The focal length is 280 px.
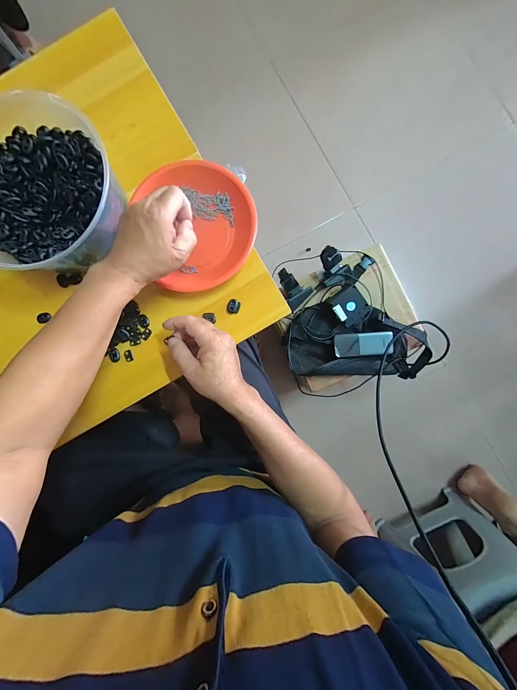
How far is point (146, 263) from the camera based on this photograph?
33.1 centimetres

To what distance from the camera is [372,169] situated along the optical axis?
4.873 feet

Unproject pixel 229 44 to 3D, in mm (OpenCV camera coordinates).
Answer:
(-86, -892, 834)

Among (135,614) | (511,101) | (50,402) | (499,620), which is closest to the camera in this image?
(135,614)

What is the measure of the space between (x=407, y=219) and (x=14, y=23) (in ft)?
5.72

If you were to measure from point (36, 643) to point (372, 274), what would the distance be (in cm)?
76.9

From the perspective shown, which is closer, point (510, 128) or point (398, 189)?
point (510, 128)

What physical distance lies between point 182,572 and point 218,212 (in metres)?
0.45

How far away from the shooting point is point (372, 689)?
168mm

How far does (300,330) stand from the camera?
676 millimetres

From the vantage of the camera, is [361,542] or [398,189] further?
[398,189]

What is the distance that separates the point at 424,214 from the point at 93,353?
5.029 feet

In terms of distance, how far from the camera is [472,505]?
817 mm

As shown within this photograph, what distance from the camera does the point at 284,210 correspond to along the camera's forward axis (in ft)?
3.15

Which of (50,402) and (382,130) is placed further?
(382,130)

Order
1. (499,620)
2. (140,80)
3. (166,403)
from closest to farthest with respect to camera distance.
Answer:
1. (140,80)
2. (499,620)
3. (166,403)

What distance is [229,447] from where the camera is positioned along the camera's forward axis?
492mm

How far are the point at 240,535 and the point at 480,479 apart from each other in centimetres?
90.1

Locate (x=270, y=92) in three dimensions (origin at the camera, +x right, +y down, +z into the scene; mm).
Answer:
(39, -802, 890)

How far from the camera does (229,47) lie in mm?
836

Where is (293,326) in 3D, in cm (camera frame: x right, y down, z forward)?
(8.6, -4.7, 68.3)

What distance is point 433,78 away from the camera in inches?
49.57

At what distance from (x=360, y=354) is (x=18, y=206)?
0.67 meters
